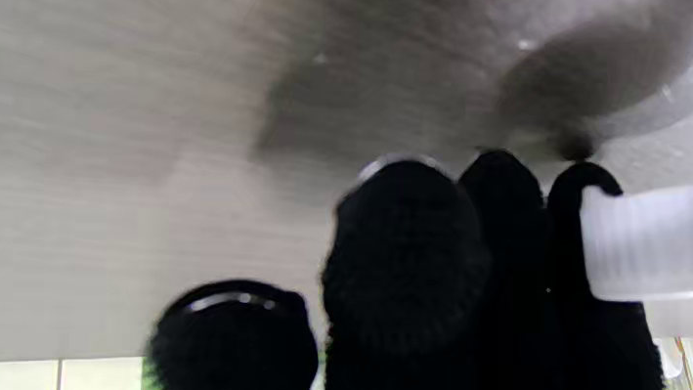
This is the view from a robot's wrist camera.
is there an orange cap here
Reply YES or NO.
NO.
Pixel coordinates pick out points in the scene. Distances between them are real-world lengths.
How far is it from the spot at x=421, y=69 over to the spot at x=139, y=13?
3.4 cm.
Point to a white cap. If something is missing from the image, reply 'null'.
x=672, y=239
